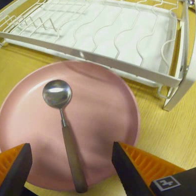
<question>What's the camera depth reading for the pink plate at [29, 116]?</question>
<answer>21.9 cm, roughly.</answer>
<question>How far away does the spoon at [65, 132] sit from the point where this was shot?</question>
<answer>Close to 20.1 cm.</answer>
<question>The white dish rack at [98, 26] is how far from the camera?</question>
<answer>About 30.1 cm.</answer>
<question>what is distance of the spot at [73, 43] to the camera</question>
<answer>Close to 28.9 cm.</answer>
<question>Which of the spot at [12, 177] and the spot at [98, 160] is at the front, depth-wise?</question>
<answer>The spot at [12, 177].</answer>
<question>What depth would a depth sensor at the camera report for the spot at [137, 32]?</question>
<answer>28.1 cm from the camera.</answer>
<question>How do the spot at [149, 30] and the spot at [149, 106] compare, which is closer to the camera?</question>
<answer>The spot at [149, 106] is the nearer one.</answer>
